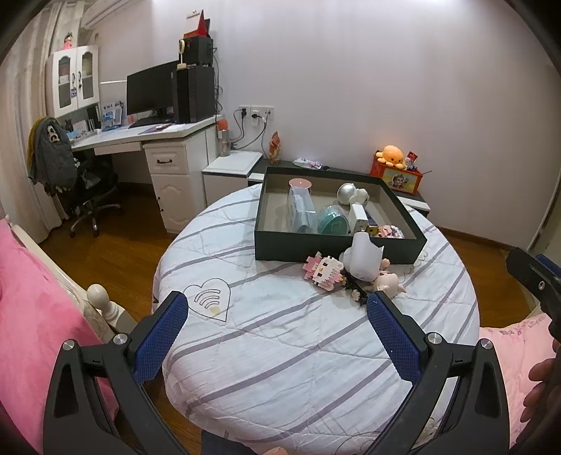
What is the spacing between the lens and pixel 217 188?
4.325 feet

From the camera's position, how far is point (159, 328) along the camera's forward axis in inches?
3.06

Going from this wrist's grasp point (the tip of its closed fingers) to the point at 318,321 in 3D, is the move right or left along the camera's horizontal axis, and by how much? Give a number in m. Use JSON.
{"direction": "right", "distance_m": 0.052}

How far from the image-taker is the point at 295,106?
1.272m

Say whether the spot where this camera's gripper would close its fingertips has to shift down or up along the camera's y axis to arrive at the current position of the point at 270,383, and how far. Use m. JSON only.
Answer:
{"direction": "down", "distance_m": 0.121}

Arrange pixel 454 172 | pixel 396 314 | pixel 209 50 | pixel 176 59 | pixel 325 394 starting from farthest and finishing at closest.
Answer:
pixel 454 172
pixel 176 59
pixel 209 50
pixel 325 394
pixel 396 314

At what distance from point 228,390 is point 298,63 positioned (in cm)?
155.2

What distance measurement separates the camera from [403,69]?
0.938 m

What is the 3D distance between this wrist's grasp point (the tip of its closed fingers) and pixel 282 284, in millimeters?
160

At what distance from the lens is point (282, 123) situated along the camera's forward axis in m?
1.357

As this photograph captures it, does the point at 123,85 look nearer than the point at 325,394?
No

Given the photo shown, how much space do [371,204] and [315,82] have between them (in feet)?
3.700

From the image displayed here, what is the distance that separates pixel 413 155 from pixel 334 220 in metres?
1.403

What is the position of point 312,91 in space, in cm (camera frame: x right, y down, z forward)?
(24.5, -91.3, 118.8)

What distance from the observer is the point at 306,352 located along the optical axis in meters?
0.209

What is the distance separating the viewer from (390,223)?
41.4 cm

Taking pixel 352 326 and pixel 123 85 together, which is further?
pixel 123 85

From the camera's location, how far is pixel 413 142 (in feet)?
4.038

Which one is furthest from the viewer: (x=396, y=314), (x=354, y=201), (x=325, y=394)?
(x=354, y=201)

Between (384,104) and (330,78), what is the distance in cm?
40.0

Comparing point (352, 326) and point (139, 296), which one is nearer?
point (352, 326)

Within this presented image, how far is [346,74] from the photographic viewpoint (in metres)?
1.069

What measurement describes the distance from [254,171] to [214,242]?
1053mm

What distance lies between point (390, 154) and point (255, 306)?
1.295m

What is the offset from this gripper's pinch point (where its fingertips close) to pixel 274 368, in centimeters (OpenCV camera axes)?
(-0.1, 11.0, 6.3)

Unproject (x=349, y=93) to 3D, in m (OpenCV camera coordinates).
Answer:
(0.488, -0.897, 1.147)

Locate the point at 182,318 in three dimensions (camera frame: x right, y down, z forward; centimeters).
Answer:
(-4.9, 4.6, 9.9)
